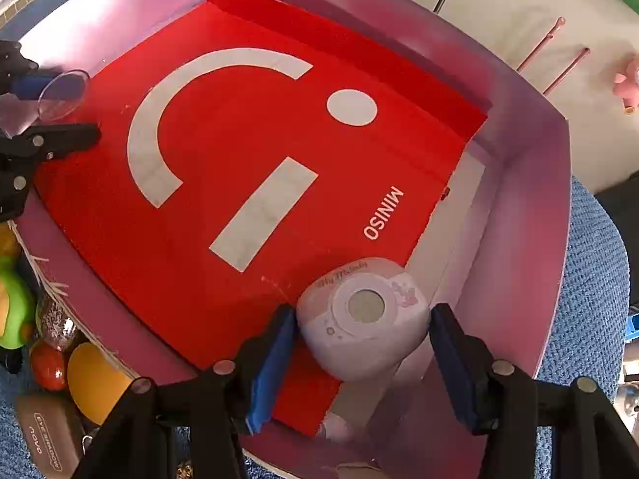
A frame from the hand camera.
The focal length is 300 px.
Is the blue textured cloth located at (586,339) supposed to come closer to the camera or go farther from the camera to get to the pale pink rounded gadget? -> closer
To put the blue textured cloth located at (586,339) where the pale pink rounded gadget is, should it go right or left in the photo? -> left
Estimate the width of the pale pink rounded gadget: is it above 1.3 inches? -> yes
